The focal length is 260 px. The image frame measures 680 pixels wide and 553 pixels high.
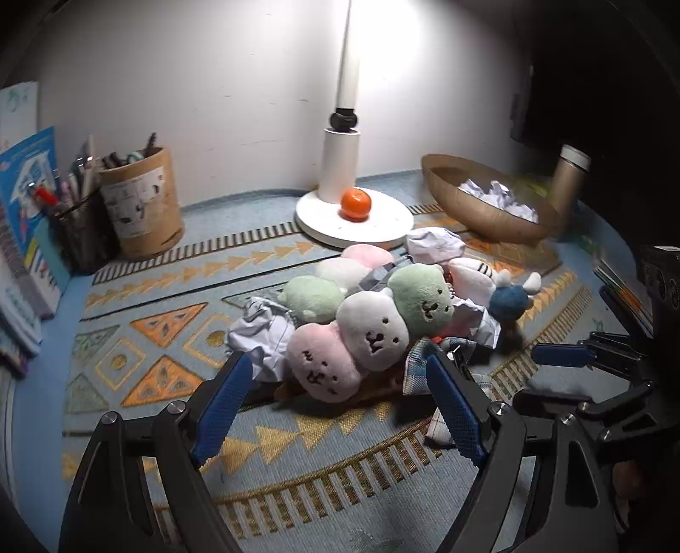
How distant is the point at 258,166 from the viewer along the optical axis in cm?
34.2

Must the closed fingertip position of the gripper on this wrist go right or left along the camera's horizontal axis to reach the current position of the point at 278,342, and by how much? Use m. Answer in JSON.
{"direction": "left", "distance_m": 0.038}

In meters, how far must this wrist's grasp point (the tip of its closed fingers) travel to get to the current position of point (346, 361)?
0.020

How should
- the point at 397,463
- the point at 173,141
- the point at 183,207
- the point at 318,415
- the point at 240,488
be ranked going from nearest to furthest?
the point at 240,488 < the point at 397,463 < the point at 318,415 < the point at 173,141 < the point at 183,207

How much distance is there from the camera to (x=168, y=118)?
235 millimetres

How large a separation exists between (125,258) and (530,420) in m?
0.401

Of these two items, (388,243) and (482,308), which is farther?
(388,243)

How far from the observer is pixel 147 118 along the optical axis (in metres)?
0.219

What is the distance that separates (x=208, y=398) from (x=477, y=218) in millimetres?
348

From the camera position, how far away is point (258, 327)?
0.538ft

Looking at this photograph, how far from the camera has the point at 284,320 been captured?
0.600 feet

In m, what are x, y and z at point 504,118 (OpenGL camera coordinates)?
(0.407, 0.401, -0.442)

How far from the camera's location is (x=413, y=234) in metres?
0.264

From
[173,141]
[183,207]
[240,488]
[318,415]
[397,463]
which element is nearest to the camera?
[240,488]

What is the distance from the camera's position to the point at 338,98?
258 mm

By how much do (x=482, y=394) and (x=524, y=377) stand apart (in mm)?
165

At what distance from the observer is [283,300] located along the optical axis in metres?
0.208

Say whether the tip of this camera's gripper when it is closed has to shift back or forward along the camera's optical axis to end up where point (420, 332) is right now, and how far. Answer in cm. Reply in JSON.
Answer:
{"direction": "forward", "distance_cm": 2.3}

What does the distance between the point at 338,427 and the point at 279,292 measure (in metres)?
0.134

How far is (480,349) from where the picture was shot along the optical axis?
20.7 cm

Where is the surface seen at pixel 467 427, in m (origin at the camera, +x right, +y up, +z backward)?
(0.043, -0.047, -0.069)

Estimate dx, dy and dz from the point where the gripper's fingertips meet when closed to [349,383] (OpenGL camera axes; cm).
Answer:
(0.8, -2.5, -1.8)

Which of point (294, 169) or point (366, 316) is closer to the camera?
point (366, 316)

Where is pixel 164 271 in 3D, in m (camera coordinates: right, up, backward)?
(-0.193, 0.015, -0.247)

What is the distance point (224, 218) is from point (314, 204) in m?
0.128

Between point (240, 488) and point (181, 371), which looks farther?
point (181, 371)

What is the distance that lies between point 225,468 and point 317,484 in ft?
0.192
